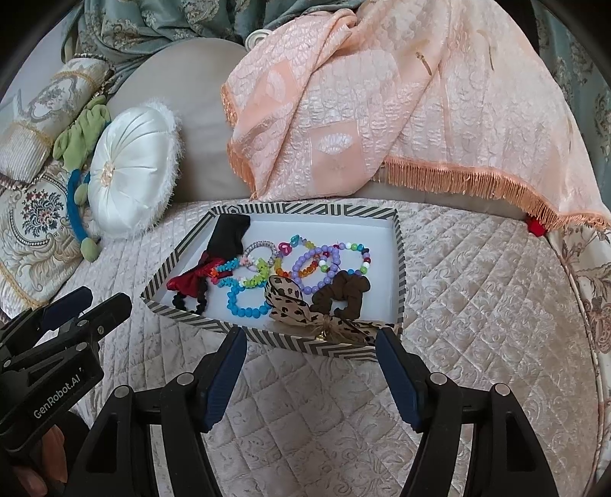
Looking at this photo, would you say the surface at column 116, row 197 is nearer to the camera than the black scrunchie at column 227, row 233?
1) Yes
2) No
2)
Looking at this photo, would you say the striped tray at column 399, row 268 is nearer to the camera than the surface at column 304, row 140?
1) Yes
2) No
1)
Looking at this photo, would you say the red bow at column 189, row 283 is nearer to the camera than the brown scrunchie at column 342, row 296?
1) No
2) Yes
1)
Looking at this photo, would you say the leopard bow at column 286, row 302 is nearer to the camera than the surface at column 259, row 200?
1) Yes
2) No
1)
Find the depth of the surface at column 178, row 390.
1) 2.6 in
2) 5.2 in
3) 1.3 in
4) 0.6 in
1)
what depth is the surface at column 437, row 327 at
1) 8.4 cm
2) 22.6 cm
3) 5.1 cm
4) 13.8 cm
2)
